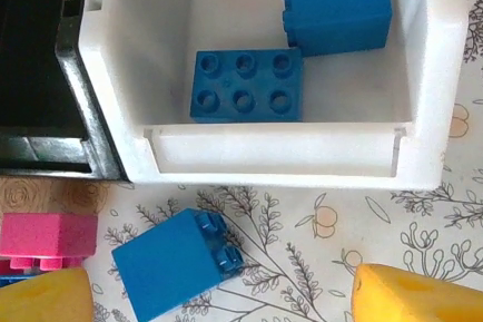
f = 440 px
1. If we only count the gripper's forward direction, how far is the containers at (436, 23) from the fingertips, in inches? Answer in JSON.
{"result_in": 2.0}
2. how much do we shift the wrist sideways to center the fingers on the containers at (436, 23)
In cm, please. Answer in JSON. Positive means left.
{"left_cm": -6.0}
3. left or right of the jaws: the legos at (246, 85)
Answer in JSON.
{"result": "right"}
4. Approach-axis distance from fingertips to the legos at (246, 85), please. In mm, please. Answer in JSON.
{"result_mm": 110}
